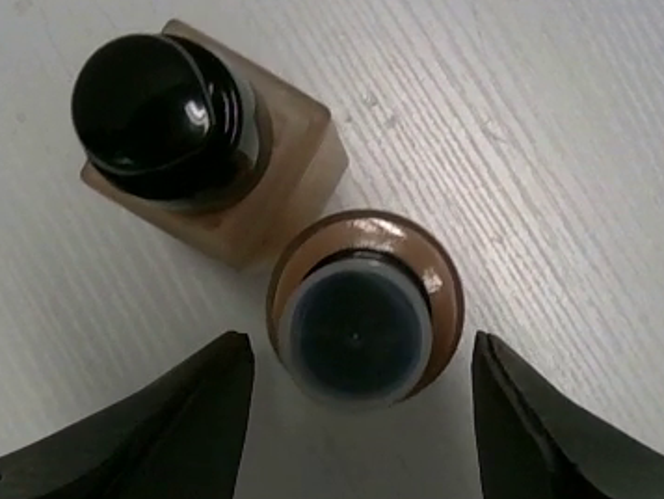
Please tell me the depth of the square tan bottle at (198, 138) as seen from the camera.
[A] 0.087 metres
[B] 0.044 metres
A

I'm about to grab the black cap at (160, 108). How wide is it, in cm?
2.0 centimetres

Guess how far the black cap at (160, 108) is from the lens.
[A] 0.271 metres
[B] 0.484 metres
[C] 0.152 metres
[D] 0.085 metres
D

